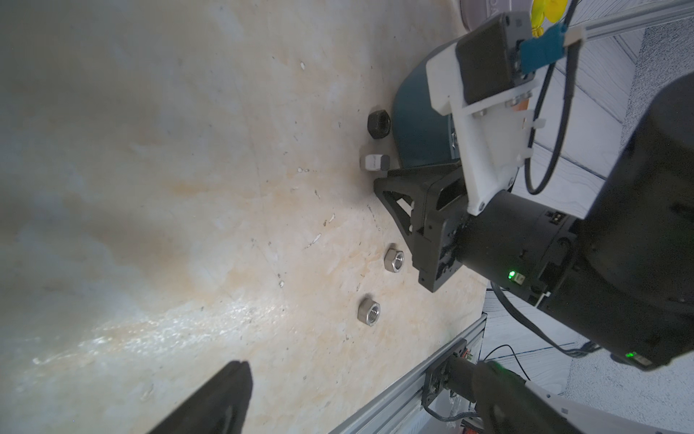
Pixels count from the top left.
Prompt: Scanning this photo from top to bottom, which do you reach first, the silvery nut seen at <394, 259> or the black nut seen at <379, 119>?
Response: The black nut

Prompt: Sweeping left in the camera image, does the gripper travel toward or away from the silvery nut seen at <394, 259>?
Response: Away from

Prompt: If the image is revealed gradually from the bottom up, which of the silvery nut seen at <394, 259> or the black nut seen at <379, 119> appears last?
Response: The black nut

